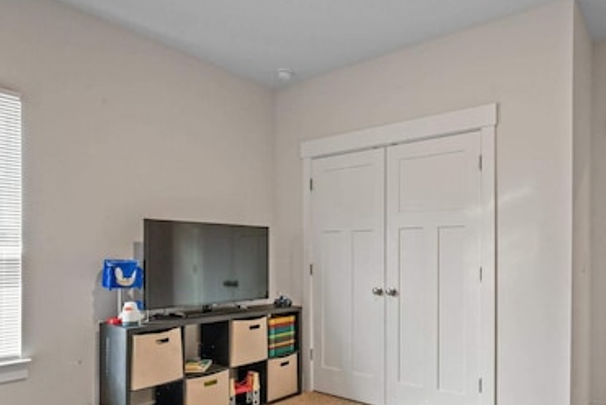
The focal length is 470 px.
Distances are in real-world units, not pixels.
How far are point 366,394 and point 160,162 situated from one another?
7.48 feet

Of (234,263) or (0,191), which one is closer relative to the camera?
(0,191)

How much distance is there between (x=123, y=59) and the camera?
3.34m

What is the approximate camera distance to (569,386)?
2432mm

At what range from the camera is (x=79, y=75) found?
3.13 m

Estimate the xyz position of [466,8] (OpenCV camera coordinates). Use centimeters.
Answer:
(100, -116, 288)

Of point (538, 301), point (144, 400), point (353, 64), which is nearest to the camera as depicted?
point (538, 301)

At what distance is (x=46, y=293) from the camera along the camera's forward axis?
2.87 m

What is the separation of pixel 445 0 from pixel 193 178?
2111 mm

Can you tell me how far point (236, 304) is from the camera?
3.72 meters

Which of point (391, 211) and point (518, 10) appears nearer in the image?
point (518, 10)

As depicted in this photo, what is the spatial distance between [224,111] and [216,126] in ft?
0.51

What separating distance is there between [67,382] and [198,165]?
169 centimetres

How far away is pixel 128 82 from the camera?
335cm

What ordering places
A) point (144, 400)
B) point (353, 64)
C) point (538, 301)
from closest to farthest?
point (538, 301) → point (144, 400) → point (353, 64)

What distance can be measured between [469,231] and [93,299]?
2430 mm

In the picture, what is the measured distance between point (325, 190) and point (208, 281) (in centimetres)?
119

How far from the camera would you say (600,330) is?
9.67 feet

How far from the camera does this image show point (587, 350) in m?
2.83

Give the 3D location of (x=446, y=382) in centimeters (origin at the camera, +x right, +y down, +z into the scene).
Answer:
(99, 124, 302)

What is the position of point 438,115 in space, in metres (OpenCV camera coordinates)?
(0.94, -0.59, 3.20)

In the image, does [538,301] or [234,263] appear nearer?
[538,301]

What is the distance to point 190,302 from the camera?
3234 mm
